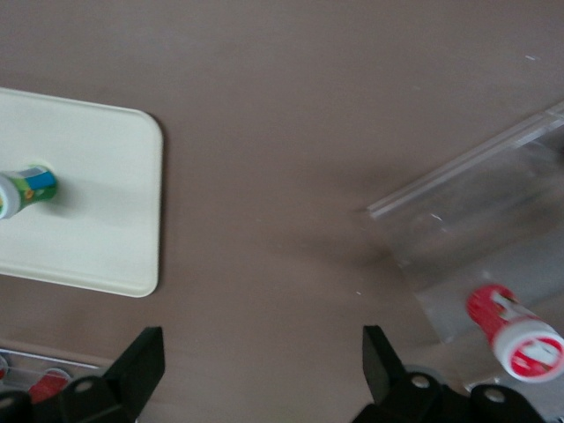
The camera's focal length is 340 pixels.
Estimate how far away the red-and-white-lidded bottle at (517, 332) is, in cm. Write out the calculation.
Physical size ~ 5.4 cm
Endpoints: (495, 355), (535, 315)
Size in pixels = sqrt((535 - 495)**2 + (355 - 315)**2) = 57 px
Distance = focal length * physical size / size in pixels = 340 * 5.4 / 57 = 32.2 cm
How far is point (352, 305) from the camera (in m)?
0.49
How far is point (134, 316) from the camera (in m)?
0.52
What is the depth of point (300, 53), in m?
0.39
